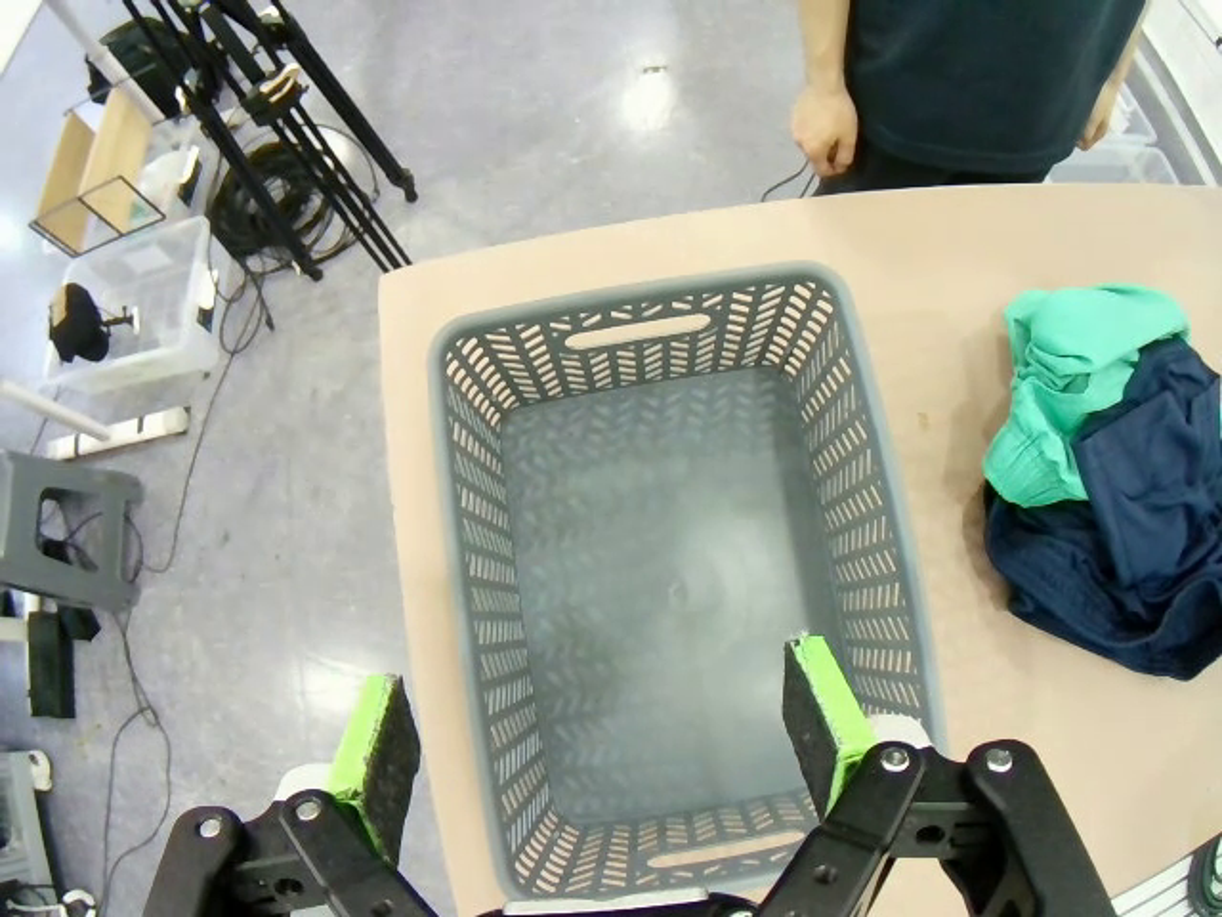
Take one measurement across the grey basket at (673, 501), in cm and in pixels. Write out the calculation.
Actual size ≈ 21.9 cm
Edges: (467, 618), (906, 555)
Size in pixels = √((906 - 467)² + (618 - 555)²) = 443 px
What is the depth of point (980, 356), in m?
0.458
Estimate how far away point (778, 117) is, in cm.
151.2
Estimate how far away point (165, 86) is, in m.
1.467
